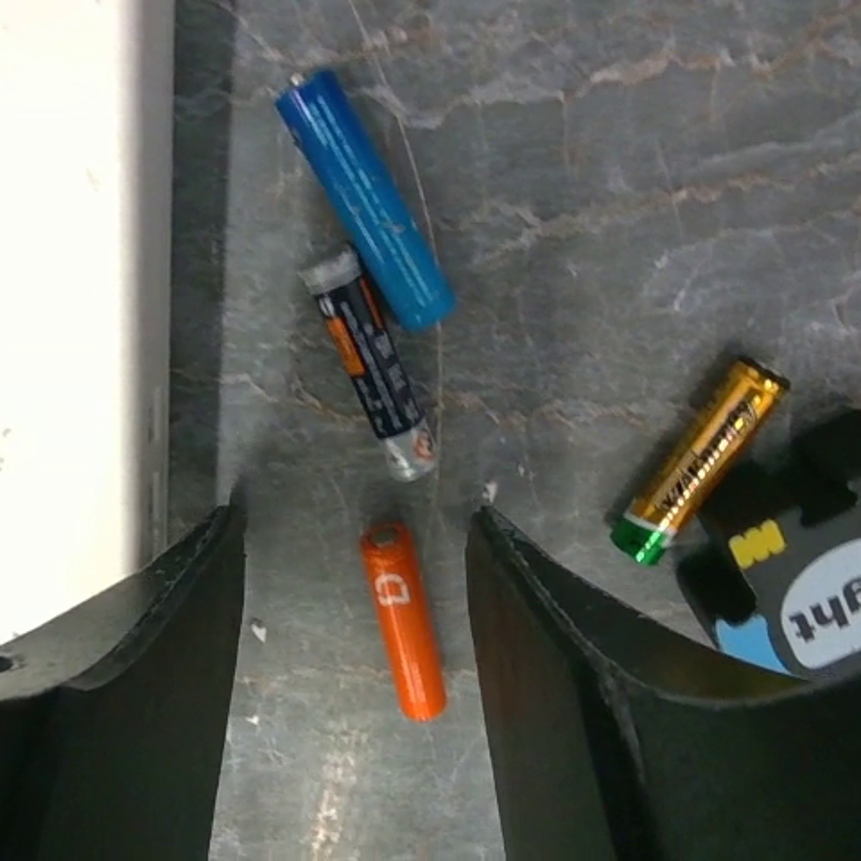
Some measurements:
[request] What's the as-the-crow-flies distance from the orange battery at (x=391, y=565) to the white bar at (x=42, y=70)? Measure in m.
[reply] 0.100 m
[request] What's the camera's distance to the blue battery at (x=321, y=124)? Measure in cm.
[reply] 11.6 cm
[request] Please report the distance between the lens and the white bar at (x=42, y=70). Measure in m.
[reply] 0.098 m
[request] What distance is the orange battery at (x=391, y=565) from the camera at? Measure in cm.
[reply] 15.0 cm
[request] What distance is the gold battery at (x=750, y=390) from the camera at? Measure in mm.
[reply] 135 mm
